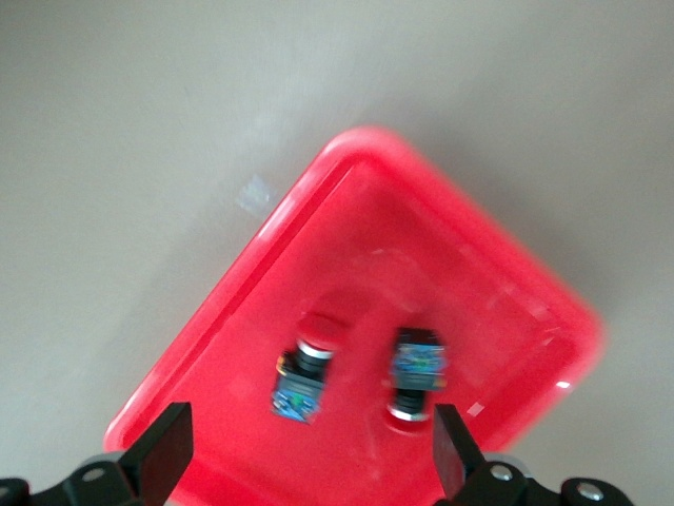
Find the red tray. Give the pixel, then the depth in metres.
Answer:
[421, 241], 0.300 metres

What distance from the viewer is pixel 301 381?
29.6 centimetres

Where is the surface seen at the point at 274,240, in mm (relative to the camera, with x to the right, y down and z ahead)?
(-43, -11, 266)

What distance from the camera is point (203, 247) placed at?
0.295m

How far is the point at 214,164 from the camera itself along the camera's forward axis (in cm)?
27.9

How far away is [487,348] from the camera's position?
328 millimetres

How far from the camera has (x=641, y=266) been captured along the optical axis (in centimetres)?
31.6

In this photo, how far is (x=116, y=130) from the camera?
0.887 feet

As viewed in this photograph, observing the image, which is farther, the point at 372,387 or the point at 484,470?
the point at 372,387

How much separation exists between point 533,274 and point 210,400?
0.874 feet

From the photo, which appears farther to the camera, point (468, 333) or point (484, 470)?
point (468, 333)

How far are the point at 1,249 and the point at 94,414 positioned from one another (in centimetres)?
14.6

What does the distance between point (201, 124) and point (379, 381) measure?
0.234 m

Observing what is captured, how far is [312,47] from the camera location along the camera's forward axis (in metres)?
0.262

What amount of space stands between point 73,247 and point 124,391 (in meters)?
0.121

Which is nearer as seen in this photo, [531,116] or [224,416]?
[531,116]

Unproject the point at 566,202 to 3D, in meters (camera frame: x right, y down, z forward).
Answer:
(0.166, -0.040, 0.299)

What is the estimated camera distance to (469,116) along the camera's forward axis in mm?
278
